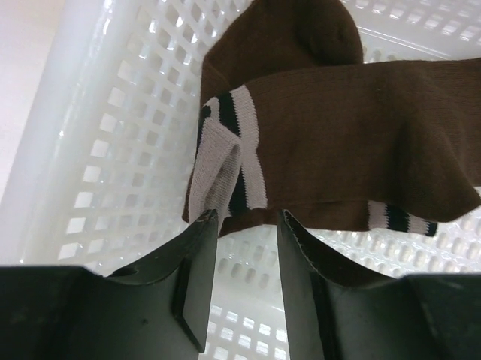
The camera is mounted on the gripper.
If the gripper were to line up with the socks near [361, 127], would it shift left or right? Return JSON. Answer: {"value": "right"}
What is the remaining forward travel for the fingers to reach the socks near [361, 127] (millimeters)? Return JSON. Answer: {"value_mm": 51}
